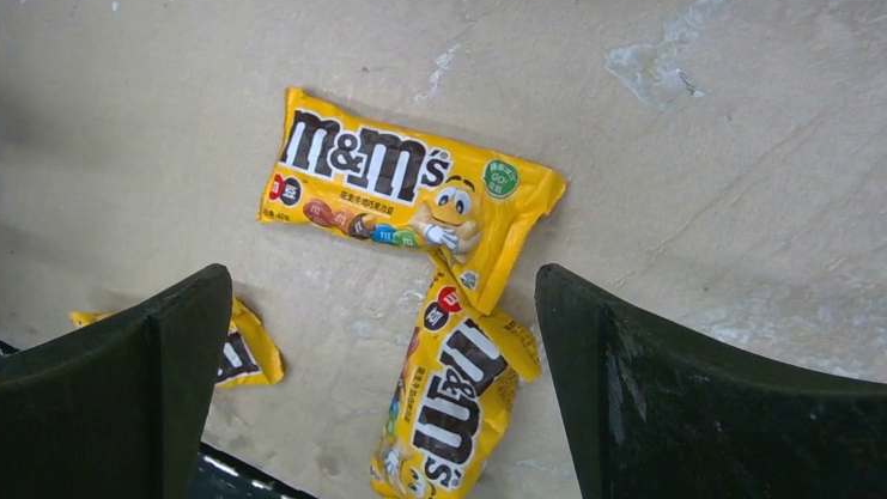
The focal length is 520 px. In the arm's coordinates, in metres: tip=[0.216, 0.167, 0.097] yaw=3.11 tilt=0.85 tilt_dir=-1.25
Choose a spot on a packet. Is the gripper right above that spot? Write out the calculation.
Packet: at (402, 188)
Where the gripper would land: (439, 244)
Gap right in the picture ≈ -0.018 m
Gap up in the picture ≈ 0.020 m
Picture right, in the arm's axes = (cos(yaw), sin(yaw)) = (cos(3.11), sin(3.11)) = (-1.000, 0.032)
Picture up, in the arm's axes = (-sin(yaw), cos(yaw)) = (-0.032, -1.000)
Move = gap right · picture right + gap up · picture up = -0.018 · (-1.000, 0.032) + 0.020 · (-0.032, -1.000) = (0.017, -0.021) m
Target = tip + move = (0.216, 0.167) + (0.017, -0.021) = (0.233, 0.146) m
Distance to move = √(0.017² + (-0.021)²) = 0.027 m
Lined up (within 0.02 m)? 0.027 ≥ 0.02, so no
